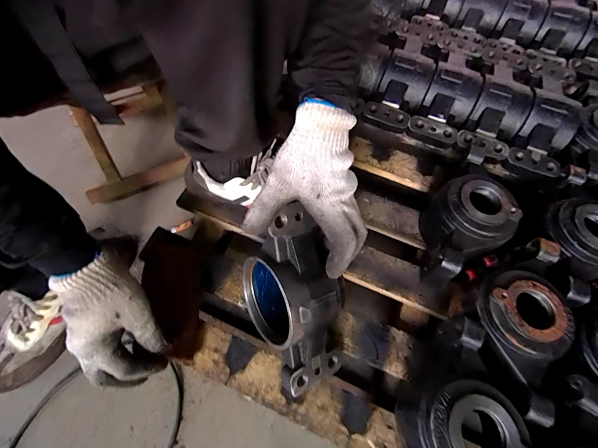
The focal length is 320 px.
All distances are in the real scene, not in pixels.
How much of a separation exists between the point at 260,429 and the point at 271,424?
1.6cm

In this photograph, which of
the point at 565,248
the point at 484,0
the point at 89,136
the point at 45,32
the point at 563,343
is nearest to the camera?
the point at 45,32

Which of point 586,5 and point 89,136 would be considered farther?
point 586,5

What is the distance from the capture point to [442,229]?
47.1cm

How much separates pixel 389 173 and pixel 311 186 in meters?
0.315

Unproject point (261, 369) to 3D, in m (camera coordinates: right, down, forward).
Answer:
(-0.050, 0.189, 0.430)

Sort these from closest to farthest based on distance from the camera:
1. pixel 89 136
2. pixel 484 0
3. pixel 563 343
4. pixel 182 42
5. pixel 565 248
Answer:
1. pixel 182 42
2. pixel 563 343
3. pixel 565 248
4. pixel 89 136
5. pixel 484 0

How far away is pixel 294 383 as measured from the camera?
0.390m

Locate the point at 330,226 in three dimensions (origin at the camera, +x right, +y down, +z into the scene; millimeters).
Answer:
(32, 2, 329)

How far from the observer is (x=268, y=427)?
19.35 inches

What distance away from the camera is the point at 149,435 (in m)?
0.475

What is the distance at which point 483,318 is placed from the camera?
409 mm

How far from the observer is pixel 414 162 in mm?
600

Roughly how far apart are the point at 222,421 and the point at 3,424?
0.314m

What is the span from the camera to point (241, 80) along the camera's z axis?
255 mm

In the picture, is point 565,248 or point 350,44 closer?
point 350,44

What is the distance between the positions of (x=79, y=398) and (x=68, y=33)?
1.609ft

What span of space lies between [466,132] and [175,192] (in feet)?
1.830

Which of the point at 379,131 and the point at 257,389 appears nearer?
the point at 257,389

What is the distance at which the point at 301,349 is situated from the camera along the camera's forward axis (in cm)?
39.7

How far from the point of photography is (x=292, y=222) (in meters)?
0.365

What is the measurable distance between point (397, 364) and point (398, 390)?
0.102 ft

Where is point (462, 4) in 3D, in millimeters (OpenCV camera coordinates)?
(368, -498, 703)
